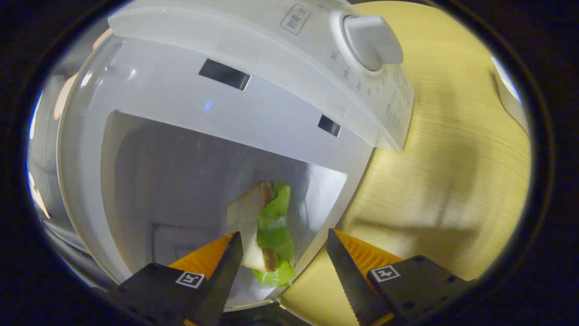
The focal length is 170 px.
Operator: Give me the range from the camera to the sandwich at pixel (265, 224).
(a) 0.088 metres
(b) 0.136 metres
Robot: b
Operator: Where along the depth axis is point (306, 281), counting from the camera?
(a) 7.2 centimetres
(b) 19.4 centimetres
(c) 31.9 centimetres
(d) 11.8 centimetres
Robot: b
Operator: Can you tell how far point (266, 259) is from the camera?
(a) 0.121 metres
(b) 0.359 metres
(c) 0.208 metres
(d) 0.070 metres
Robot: a
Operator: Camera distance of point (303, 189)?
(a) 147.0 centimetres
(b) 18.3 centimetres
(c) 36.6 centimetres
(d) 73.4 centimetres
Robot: b
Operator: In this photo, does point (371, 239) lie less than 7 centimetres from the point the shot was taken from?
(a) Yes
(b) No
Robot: b
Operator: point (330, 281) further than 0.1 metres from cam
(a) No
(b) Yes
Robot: b
